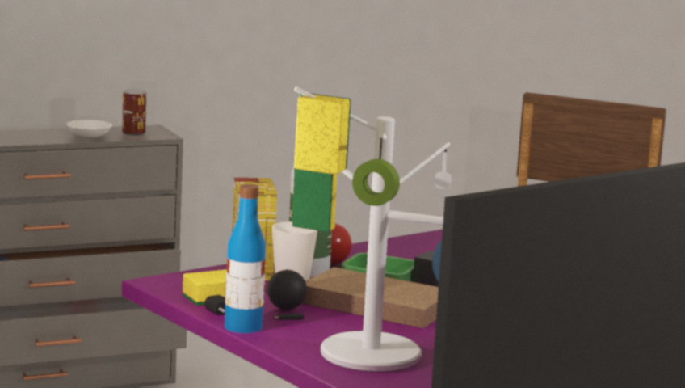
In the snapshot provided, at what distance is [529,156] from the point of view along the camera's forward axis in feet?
15.86

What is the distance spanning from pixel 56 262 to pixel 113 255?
6.21 inches

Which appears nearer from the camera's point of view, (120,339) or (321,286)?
(321,286)

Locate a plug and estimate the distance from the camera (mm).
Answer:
[216,304], 2630 mm

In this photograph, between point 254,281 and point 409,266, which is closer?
point 254,281

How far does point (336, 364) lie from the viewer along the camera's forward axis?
243.5 centimetres

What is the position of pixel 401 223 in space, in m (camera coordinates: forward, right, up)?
(5.596, 0.202, -0.101)

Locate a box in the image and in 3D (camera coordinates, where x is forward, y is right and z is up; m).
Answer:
[351,293], at (2.687, 0.015, -0.164)

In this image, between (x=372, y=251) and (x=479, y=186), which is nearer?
(x=372, y=251)

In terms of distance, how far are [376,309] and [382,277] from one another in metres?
0.05

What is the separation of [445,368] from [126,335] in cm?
241.5

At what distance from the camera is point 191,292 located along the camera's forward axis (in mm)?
2692

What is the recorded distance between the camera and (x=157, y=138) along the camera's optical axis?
4.51 m

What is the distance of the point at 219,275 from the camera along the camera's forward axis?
2.72 meters

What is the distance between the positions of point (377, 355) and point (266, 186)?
0.50 m

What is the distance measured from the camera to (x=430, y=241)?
10.342 feet

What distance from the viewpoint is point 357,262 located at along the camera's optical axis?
2.92 m

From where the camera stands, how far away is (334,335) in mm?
2527

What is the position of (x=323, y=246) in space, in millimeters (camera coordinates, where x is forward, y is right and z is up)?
(2848, -33, -93)
